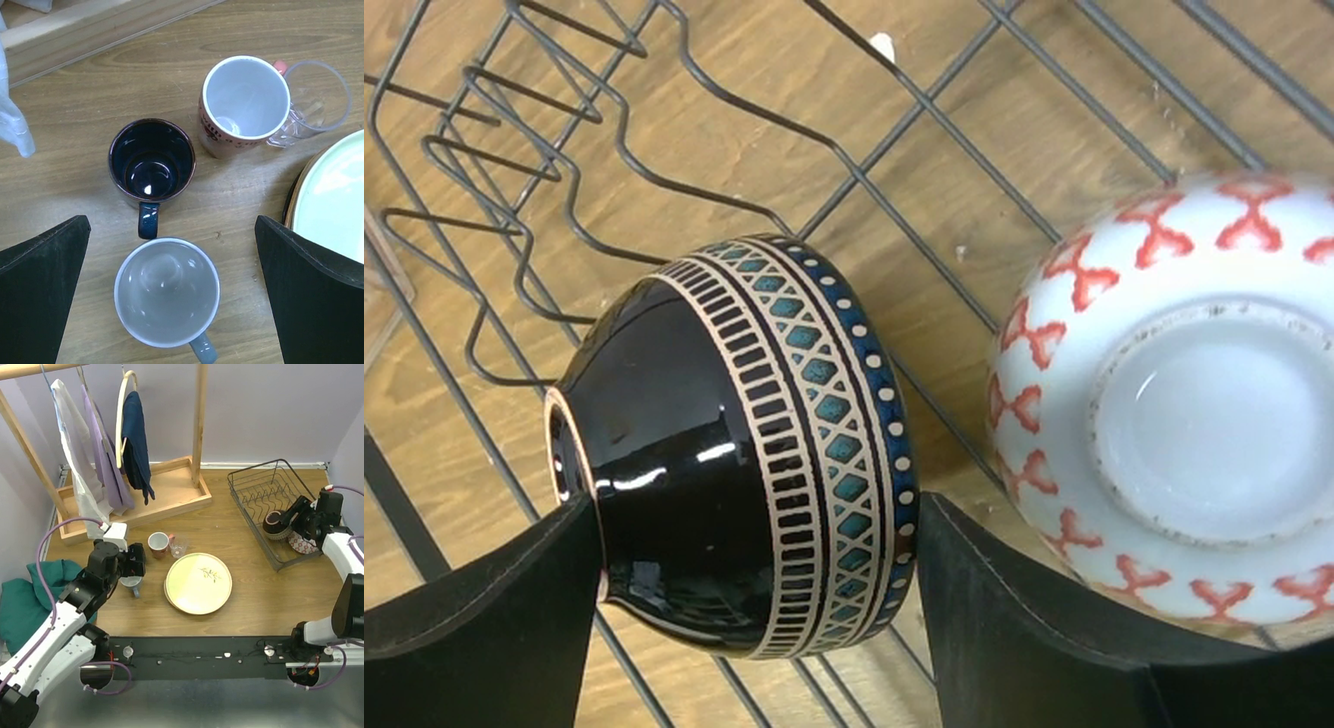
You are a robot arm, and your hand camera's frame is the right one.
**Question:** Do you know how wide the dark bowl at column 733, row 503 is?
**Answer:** Roughly 72 millimetres.

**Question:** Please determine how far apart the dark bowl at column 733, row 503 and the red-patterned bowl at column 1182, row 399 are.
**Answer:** About 92 millimetres, straight-line.

